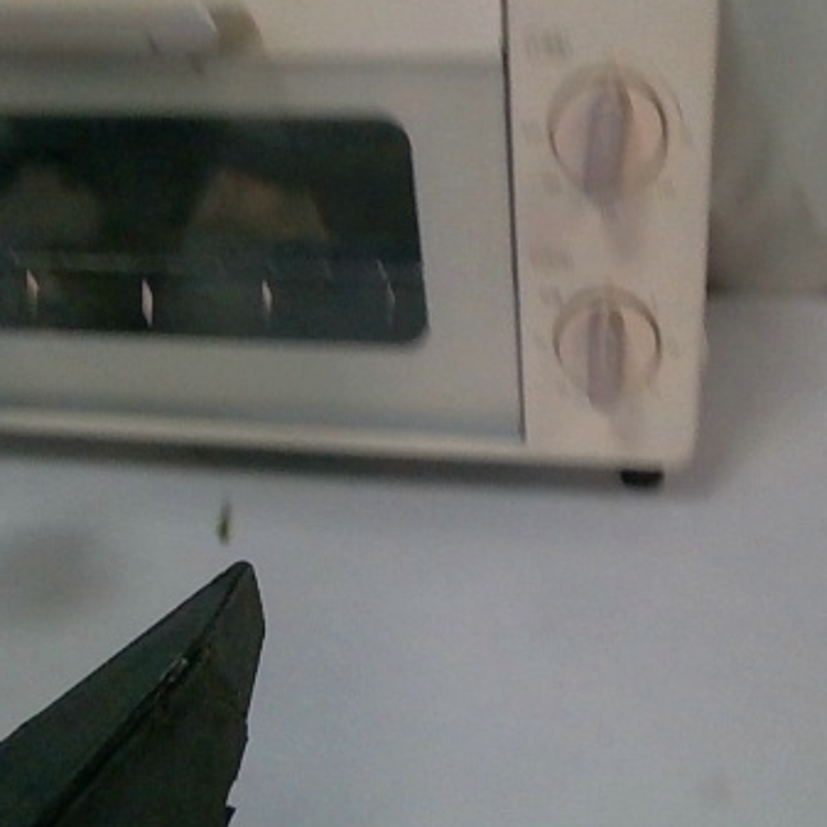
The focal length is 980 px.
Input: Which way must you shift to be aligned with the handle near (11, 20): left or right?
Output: Left
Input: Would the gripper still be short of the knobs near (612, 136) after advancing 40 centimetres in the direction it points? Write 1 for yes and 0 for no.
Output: 0
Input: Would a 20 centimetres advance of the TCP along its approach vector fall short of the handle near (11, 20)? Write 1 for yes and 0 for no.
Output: 1
